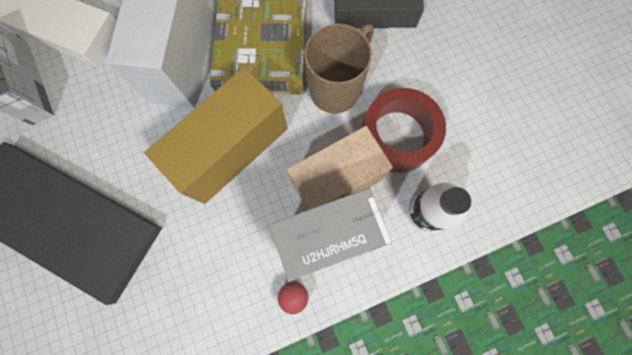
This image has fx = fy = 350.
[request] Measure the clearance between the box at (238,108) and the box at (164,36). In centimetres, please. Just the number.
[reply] 5.4
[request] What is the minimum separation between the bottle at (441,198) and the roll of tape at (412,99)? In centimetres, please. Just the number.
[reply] 3.5
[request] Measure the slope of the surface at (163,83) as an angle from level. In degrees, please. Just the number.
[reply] 90
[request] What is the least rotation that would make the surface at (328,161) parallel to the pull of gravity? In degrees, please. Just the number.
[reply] 90
